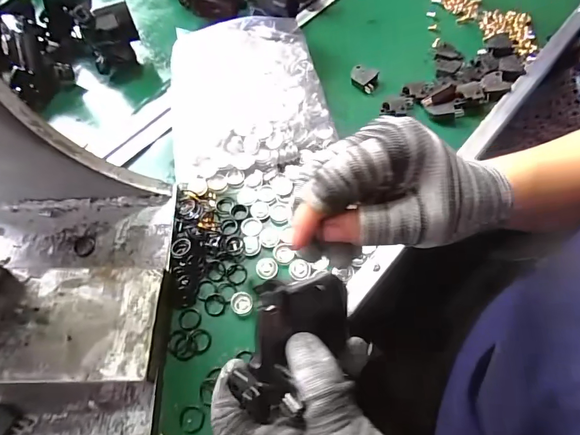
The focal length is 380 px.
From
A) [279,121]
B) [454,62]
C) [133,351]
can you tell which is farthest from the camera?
[454,62]

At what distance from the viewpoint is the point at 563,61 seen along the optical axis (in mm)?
447

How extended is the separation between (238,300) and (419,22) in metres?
0.400

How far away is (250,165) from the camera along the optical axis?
0.367 metres

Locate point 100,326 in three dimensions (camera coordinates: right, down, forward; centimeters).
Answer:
(-13.7, 7.9, 27.2)

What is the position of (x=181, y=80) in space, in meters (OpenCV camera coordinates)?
(-0.118, -0.149, 0.413)

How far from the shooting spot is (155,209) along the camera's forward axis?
341 mm

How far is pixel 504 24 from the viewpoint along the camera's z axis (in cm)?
45.2

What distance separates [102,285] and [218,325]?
0.094 metres

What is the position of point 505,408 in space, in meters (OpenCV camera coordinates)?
(0.149, 0.132, 0.260)

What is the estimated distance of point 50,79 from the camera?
424mm

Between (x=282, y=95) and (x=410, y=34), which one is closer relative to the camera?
(x=282, y=95)

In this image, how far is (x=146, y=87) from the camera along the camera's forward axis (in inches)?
17.62

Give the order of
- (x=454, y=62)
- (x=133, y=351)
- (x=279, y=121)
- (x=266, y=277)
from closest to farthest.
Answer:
(x=133, y=351), (x=266, y=277), (x=279, y=121), (x=454, y=62)

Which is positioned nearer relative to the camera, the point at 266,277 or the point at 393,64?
the point at 266,277

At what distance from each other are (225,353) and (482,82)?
1.225ft

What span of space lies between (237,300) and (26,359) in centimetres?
15.1

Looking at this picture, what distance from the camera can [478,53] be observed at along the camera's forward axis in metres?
0.429

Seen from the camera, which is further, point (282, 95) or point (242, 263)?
point (282, 95)

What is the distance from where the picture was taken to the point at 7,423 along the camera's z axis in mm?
254

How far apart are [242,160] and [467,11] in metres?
0.348

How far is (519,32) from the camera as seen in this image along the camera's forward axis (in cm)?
44.3

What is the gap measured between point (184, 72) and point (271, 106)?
0.114m
